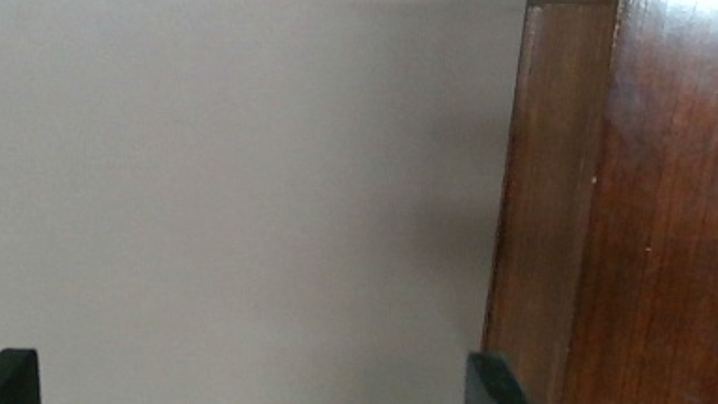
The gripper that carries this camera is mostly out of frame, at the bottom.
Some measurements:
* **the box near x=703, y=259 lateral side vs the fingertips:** right
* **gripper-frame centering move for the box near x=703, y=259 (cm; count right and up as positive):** [25, -4]
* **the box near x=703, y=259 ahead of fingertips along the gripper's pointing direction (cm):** 25
